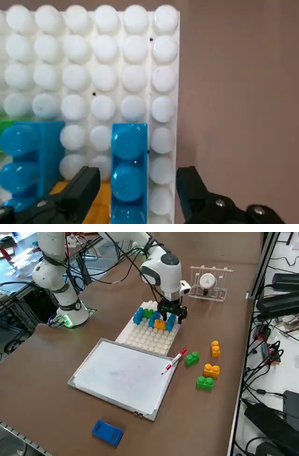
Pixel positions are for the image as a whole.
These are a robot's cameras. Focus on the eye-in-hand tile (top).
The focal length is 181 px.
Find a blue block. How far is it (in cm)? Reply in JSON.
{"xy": [128, 173], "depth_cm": 14.0}
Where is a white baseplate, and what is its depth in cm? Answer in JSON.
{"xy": [163, 70], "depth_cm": 18.4}
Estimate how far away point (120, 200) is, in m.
0.143
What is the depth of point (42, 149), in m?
0.166
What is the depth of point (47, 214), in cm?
8.4
